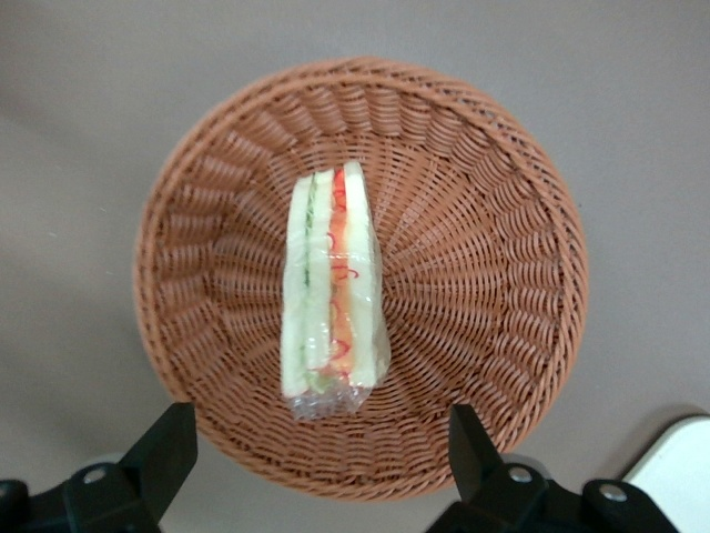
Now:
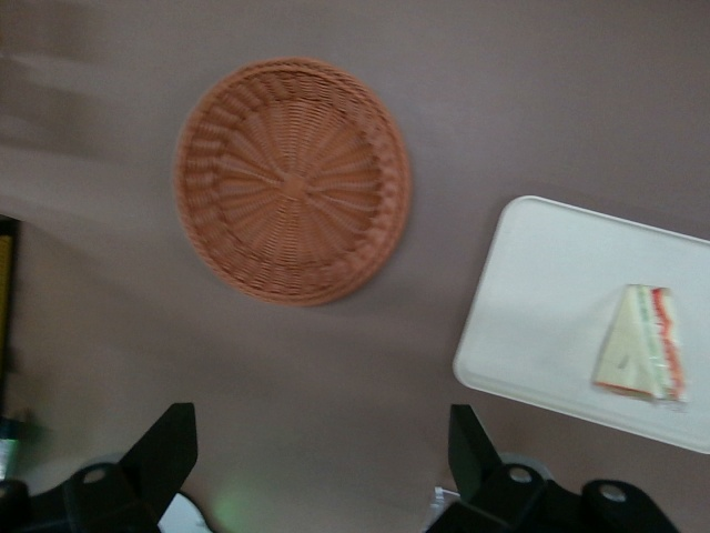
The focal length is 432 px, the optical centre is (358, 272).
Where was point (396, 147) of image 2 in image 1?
[580, 304]
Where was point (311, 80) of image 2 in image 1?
[463, 129]
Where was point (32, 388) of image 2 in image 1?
out of view
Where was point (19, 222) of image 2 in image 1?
out of view
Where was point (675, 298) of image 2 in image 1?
out of view
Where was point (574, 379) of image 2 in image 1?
out of view
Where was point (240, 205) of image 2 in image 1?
[253, 285]
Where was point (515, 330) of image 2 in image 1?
out of view
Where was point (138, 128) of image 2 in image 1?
[109, 91]
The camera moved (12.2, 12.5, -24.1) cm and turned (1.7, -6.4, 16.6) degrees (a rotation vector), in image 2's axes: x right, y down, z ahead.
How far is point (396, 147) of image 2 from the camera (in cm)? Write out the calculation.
Same point in image 1: (580, 304)
Lens distortion: small
With the camera's turn undone = (580, 304) rotated by (-1.7, 6.4, -16.6) degrees = (646, 243)
Disparity in x = 646 - 396 = 250 px
Pixels from centre = 646 - 358 = 288 px
Depth = (focal length × move right - pixels from centre × move ahead) / disparity = (432 × 12.2 - 288 × (-24.1)) / 250 = (5270.4 - (-6940.8)) / 250 = 12211.2 / 250 = 48.8 cm
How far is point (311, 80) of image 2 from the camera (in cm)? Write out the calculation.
Same point in image 1: (463, 129)
Lens distortion: small
With the camera's turn undone = (463, 129) rotated by (-1.7, 6.4, -16.6) degrees = (469, 108)
Disparity in x = 469 - 311 = 158 px
Pixels from centre = 469 - 358 = 111 px
Depth = (focal length × move right - pixels from centre × move ahead) / disparity = (432 × 12.2 - 111 × (-24.1)) / 158 = (5270.4 - (-2675.1)) / 158 = 7945.5 / 158 = 50.3 cm
